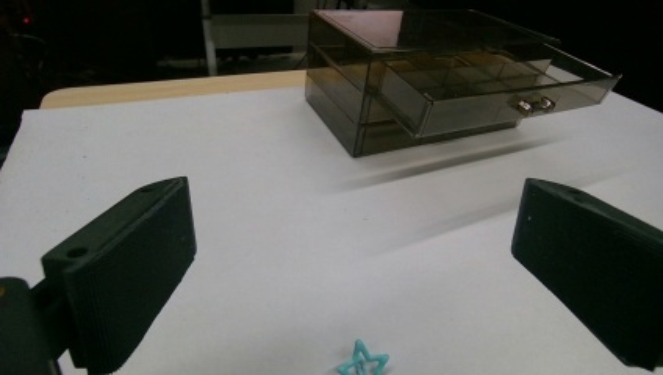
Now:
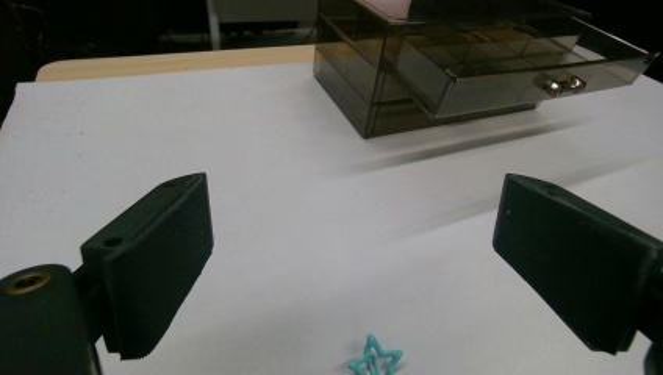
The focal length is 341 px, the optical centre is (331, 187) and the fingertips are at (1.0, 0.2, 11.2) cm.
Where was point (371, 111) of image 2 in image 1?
[359, 132]
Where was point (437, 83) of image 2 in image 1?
[417, 105]
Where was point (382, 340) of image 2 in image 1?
[370, 345]
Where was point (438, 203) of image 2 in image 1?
[425, 217]
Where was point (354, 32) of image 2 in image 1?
[341, 58]
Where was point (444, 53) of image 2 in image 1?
[426, 78]
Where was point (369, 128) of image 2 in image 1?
[358, 148]
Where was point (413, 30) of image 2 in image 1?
[397, 56]
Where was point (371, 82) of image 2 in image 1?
[358, 104]
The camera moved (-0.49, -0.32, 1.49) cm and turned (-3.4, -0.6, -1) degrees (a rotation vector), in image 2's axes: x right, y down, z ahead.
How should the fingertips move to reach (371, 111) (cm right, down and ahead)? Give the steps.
Match in image 1: (359, 132)
Lens distortion: small
With the camera's turn undone = (359, 132) rotated by (3.4, 0.6, 1) degrees = (364, 111)
Disparity in x = 364 - 371 = -7 px, too small to triangulate
Depth by eye ≈ 30.5 cm
Right of the camera = (x - centre x) × depth / focal length = (371 - 331) × 30.5 / 341 = 3.6 cm
Down from the camera = (y - centre y) × depth / focal length = (111 - 187) × 30.5 / 341 = -6.8 cm
From the fingertips = (right, down, depth) - fingertips = (3.6, -6.8, 30.5) - (1.0, 0.2, 11.2) = (2.6, -7.0, 19.3) cm
Would the fingertips close on that exact spot? no
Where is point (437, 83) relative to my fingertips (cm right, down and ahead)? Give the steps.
Match in image 1: (417, 105)
Lens distortion: small
With the camera's turn undone = (417, 105) rotated by (3.4, 0.6, 1) degrees = (424, 85)
Disparity in x = 424 - 437 = -13 px
Pixels from centre = 424 - 331 = 93 px
Depth = (focal length × move right - pixels from centre × move ahead) / disparity = (341 × (-0.49) - 93 × 1.49) / (-13) = (-167.09 - 138.57) / (-13) = -305.66 / (-13) = 23.5 cm
Right of the camera = (x - centre x) × depth / focal length = (437 - 331) × 23.5 / 341 = 7.3 cm
Down from the camera = (y - centre y) × depth / focal length = (83 - 187) × 23.5 / 341 = -7.2 cm
From the fingertips = (right, down, depth) - fingertips = (7.3, -7.2, 23.5) - (1.0, 0.2, 11.2) = (6.3, -7.4, 12.3) cm
Would the fingertips close on that exact spot? no
